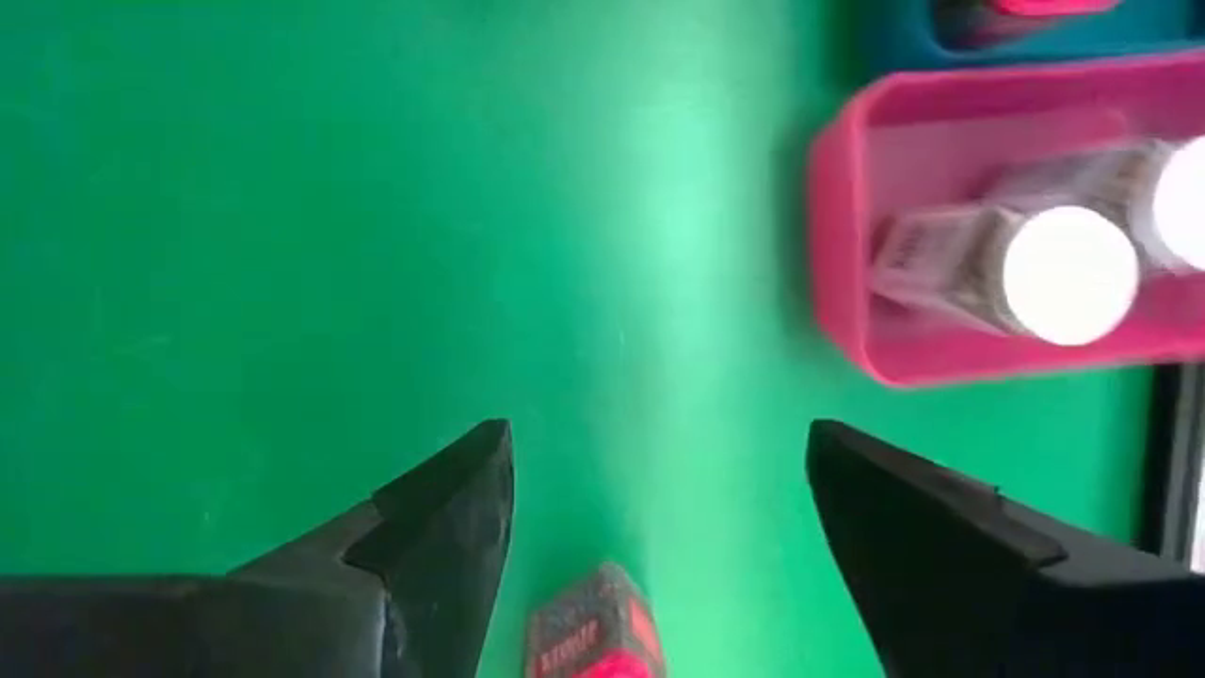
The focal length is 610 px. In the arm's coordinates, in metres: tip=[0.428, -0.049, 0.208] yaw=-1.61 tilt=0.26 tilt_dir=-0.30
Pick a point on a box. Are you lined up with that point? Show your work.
Box: at (586, 631)
Spot straight below the gripper: (605, 331)
Error right in the picture: about -0.011 m
Error up in the picture: about -0.148 m
Picture right, in the arm's axes = (cos(yaw), sin(yaw)) = (cos(-1.61), sin(-1.61)) = (-0.039, -0.999)
Picture up, in the arm's axes = (-sin(yaw), cos(yaw)) = (0.999, -0.039)
Move = error right * picture right + error up * picture up = -0.011 * (-0.039, -0.999) + (-0.148) * (0.999, -0.039) = (-0.147, 0.017) m
New position = tip + move = (0.428, -0.049) + (-0.147, 0.017) = (0.281, -0.032) m
Length of the move = sqrt((-0.147)^2 + 0.017^2) = 0.148 m
Lined up (within 0.02 m)? 0.148 >= 0.02, so no
